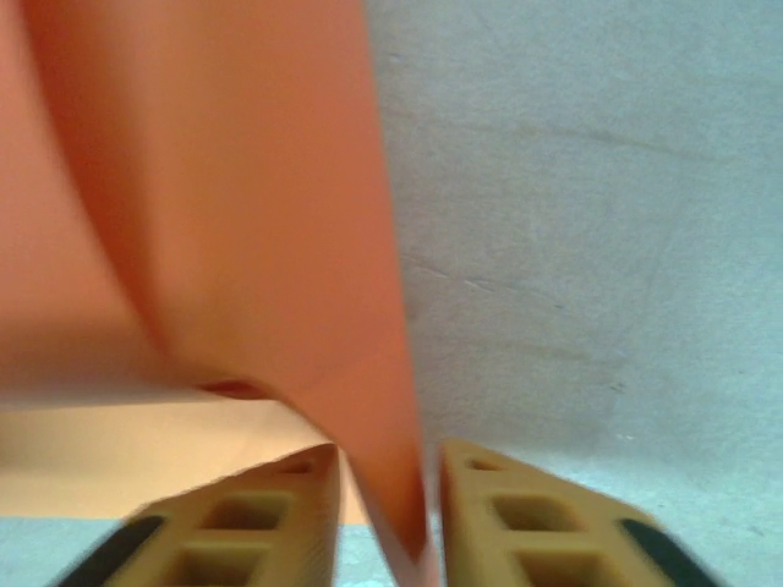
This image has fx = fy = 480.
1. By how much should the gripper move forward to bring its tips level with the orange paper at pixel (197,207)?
Approximately 0.02 meters
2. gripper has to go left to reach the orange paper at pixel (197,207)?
Yes
